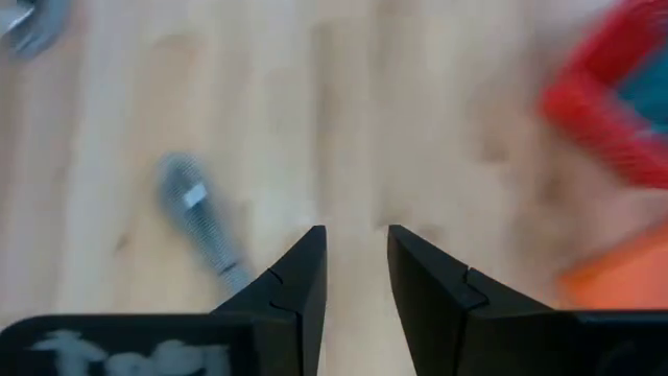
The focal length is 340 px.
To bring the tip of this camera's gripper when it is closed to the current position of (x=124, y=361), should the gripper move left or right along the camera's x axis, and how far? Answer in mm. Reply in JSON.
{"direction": "left", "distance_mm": 32}

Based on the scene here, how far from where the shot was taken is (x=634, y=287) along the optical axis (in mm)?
211

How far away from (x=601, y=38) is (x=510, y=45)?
6.7 cm

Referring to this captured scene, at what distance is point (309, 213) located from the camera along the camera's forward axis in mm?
232

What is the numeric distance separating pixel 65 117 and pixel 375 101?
0.753 feet

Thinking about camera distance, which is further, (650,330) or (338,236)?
(338,236)

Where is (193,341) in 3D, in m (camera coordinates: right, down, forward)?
(-0.014, 0.016, 0.035)

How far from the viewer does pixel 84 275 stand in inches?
9.14

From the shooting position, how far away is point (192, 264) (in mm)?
230

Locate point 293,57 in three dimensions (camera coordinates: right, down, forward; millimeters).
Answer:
(-28, -95, 251)

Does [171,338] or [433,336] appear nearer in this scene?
[171,338]

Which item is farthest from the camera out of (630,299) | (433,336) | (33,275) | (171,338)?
(33,275)

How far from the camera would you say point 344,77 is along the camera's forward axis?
0.247m

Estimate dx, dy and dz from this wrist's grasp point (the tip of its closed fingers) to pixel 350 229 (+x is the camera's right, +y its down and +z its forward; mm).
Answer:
(2, 10, 121)

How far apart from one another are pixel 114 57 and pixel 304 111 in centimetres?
15.2

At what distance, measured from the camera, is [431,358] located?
3.06 inches

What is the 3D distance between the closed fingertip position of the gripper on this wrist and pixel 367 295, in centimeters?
12.6

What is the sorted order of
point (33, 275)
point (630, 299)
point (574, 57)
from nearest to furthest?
point (574, 57) → point (630, 299) → point (33, 275)

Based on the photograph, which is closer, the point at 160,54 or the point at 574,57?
the point at 574,57

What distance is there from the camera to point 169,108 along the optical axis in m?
0.248

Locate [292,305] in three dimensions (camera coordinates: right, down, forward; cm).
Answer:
(-0.7, 2.1, 6.0)

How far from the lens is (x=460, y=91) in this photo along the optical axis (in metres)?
0.242

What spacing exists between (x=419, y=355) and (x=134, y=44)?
0.940 feet

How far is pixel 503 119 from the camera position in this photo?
0.237m

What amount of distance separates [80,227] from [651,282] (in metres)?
0.380

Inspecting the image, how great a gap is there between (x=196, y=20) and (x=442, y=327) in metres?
0.275

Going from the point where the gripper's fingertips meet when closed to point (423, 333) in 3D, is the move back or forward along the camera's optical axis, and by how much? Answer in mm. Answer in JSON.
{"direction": "back", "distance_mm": 27}
